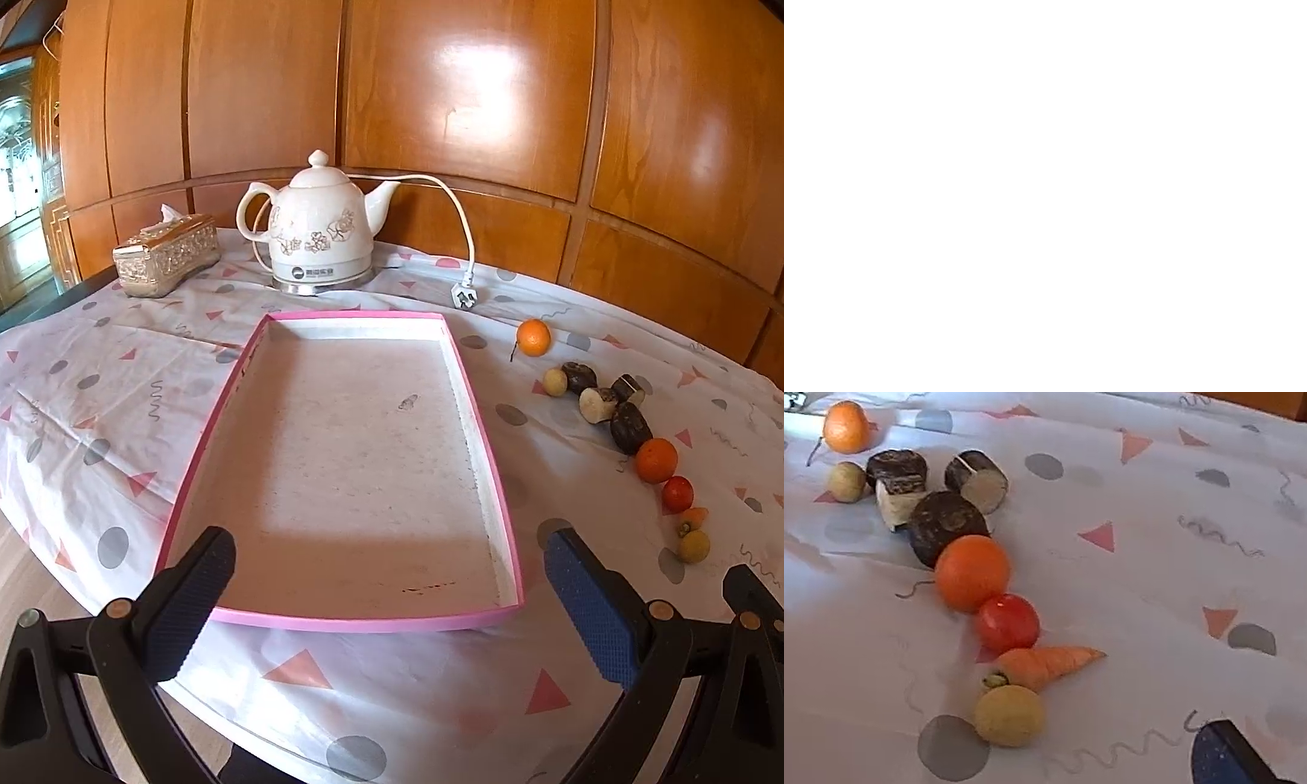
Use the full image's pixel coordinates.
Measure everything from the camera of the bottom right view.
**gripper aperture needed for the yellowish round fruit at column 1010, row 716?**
In reality, the yellowish round fruit at column 1010, row 716 is 3.0 centimeters wide.

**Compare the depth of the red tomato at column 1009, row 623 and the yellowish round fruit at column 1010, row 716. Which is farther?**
Of the two, the red tomato at column 1009, row 623 and the yellowish round fruit at column 1010, row 716, the farther is the red tomato.

